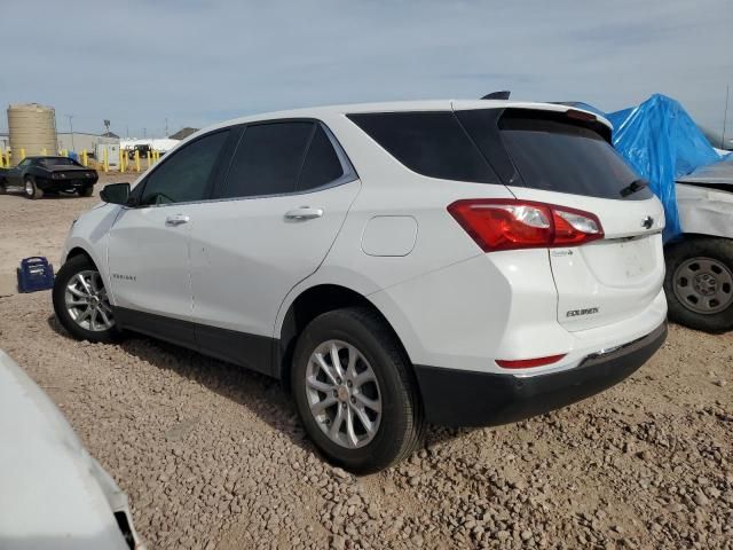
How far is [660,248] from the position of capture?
9.87ft

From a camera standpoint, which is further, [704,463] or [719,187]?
[719,187]

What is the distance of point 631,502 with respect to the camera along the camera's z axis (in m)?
2.54

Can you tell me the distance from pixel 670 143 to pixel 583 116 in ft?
11.1

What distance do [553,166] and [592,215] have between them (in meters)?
0.27

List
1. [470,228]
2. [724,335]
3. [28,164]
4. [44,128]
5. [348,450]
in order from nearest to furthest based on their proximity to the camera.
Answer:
1. [470,228]
2. [348,450]
3. [724,335]
4. [28,164]
5. [44,128]

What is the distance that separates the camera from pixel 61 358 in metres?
4.29

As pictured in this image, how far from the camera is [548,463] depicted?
2.83 meters

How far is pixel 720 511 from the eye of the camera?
2.46m

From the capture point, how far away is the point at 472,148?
245 cm

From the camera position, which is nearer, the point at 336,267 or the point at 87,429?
the point at 336,267

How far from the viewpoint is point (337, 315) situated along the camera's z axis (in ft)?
8.71

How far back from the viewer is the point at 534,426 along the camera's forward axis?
3150mm

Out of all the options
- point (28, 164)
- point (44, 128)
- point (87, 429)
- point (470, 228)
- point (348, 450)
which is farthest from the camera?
point (44, 128)

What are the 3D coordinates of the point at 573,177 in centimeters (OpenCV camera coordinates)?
(89, -42, 250)

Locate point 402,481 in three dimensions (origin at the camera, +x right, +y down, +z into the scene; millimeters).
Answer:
(169, 969, 2713)

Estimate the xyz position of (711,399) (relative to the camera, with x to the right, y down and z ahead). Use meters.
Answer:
(2.10, 0.75, 3.51)

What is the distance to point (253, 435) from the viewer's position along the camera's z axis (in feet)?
10.2

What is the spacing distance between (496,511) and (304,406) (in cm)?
102

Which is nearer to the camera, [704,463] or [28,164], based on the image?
[704,463]

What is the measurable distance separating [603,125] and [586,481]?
5.93 feet

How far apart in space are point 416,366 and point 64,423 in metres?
1.30

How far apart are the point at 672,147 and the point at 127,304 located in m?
5.11
